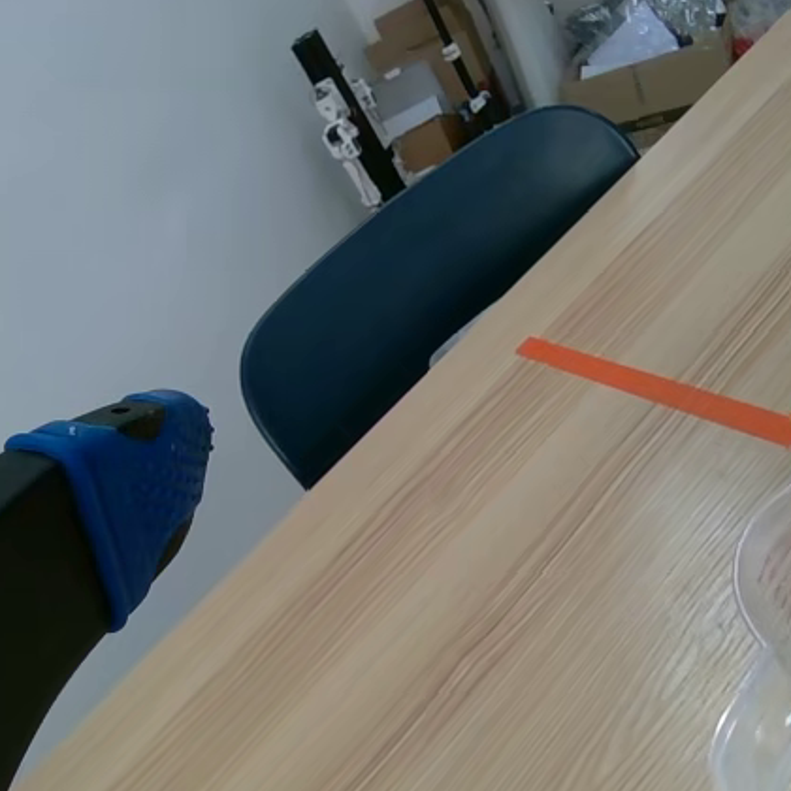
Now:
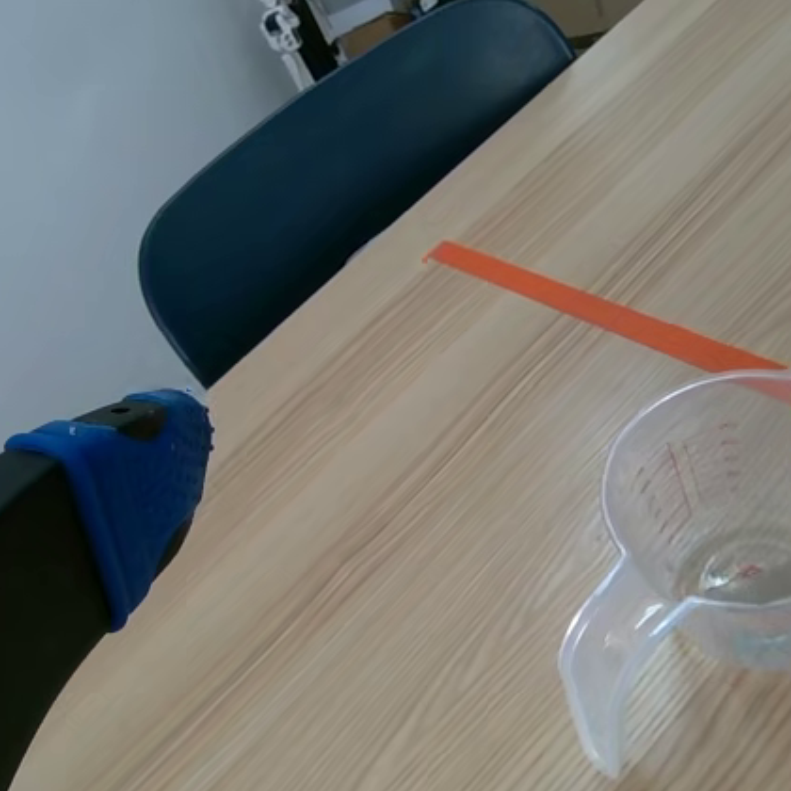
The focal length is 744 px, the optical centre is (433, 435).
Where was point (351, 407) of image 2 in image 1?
[454, 502]
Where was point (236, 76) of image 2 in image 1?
[302, 185]
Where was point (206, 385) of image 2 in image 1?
[306, 485]
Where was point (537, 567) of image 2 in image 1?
[660, 658]
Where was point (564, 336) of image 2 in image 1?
[661, 424]
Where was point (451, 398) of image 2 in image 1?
[553, 490]
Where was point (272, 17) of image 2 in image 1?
[333, 130]
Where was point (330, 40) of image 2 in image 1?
[386, 145]
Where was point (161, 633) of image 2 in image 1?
[285, 732]
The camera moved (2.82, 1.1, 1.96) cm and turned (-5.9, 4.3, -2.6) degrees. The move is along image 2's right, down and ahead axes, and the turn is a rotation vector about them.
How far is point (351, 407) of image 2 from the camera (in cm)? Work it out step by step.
Same point in image 1: (454, 502)
Lens distortion: small
With the camera's turn undone = (454, 502) rotated by (5.9, -4.3, 2.6) degrees = (397, 425)
Disparity in x = 397 - 351 = 46 px
Pixels from centre = 397 - 433 = -36 px
Depth = (focal length × move right - pixels from centre × move ahead) / disparity = (744 × 2.82 - (-36) × 1.96) / 46 = (2098.08 - (-70.56)) / 46 = 2168.64 / 46 = 47.1 cm
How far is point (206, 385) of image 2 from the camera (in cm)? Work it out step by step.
Same point in image 1: (306, 485)
Lens distortion: small
With the camera's turn undone = (306, 485) rotated by (5.9, -4.3, 2.6) degrees = (247, 401)
Disparity in x = 247 - 206 = 41 px
Pixels from centre = 247 - 433 = -186 px
Depth = (focal length × move right - pixels from centre × move ahead) / disparity = (744 × 2.82 - (-186) × 1.96) / 41 = (2098.08 - (-364.56)) / 41 = 2462.64 / 41 = 60.1 cm
